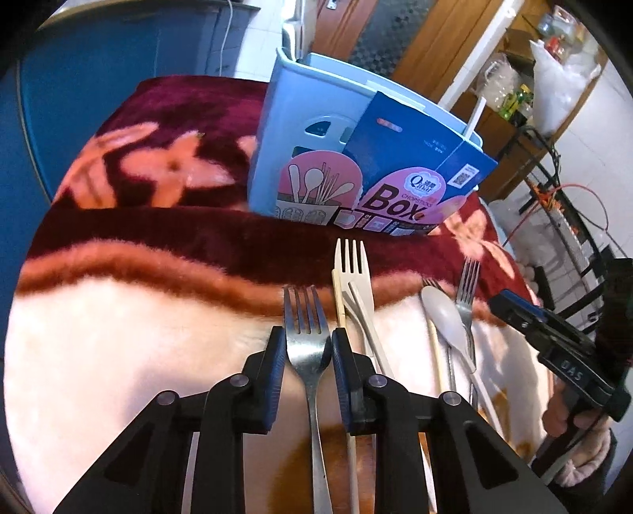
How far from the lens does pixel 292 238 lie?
16.2 centimetres

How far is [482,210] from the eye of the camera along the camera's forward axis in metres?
0.327

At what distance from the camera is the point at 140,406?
3.24 inches

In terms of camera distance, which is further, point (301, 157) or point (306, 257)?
point (306, 257)

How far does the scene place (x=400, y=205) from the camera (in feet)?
0.544

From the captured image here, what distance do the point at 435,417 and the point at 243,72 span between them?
158.9 cm

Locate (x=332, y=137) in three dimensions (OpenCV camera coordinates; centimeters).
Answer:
(1.1, -7.1, 11.5)

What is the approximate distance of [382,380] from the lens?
78 mm

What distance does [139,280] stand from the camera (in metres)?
0.112

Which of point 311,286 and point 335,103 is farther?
point 311,286

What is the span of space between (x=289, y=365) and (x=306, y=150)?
115 mm

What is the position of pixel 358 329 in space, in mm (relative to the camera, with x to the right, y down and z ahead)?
(28, 35, 140)

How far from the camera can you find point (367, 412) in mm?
67

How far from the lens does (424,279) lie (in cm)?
18.5

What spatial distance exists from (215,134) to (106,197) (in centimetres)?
11.9

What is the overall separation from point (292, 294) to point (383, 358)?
65 mm

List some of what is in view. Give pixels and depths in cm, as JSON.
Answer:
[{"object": "steel fork", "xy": [305, 336], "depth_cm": 12.5}, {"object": "cream plastic fork", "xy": [351, 276], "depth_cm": 15.7}, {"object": "cream spoon", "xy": [444, 320], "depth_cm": 15.6}, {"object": "light blue utensil box", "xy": [316, 131], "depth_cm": 11.3}]

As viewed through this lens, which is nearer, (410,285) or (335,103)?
(335,103)
